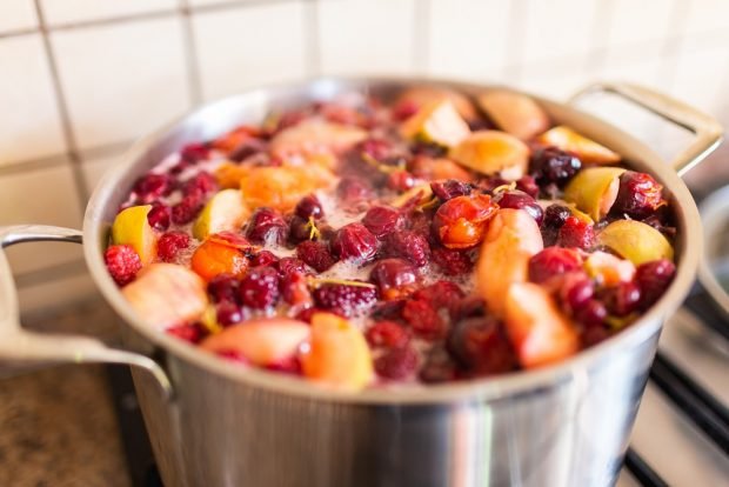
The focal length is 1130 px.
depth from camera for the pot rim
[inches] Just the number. 16.7
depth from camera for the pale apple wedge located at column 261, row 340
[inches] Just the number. 18.6
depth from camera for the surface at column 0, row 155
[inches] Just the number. 24.6
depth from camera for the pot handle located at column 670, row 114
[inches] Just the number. 23.5
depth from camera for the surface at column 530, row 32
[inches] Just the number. 29.7
